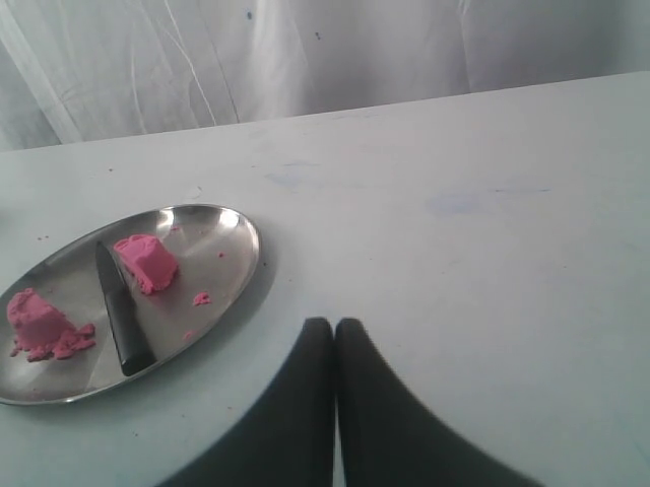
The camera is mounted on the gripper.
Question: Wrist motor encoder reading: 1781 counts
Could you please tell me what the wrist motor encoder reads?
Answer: The wrist motor encoder reads 1781 counts.

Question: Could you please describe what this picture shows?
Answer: A metal plate holding pink, dough-like lumps and a dark, long utensil sits on a pale table, with the dark tips of a gripper at the bottom of the view.

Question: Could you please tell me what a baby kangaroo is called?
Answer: A baby kangaroo is called a joey.

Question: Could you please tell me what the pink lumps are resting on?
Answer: The pink lumps are resting on a round, grey metal plate.

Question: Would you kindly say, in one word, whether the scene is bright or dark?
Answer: Bright

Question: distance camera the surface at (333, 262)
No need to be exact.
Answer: 40 cm

